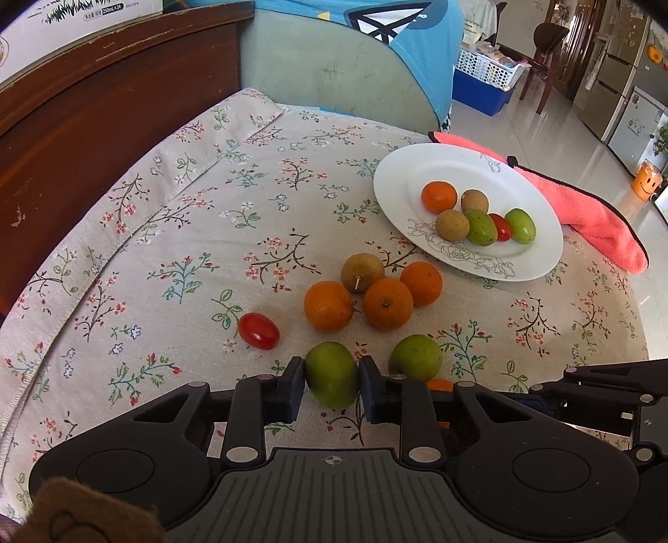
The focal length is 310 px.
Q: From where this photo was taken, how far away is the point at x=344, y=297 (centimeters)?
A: 19.1cm
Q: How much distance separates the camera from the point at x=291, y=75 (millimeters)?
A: 393mm
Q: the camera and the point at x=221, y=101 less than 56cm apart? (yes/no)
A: yes
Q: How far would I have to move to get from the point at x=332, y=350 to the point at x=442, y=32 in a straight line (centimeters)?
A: 41.7cm
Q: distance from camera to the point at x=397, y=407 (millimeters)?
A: 98mm
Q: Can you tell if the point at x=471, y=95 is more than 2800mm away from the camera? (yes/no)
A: no
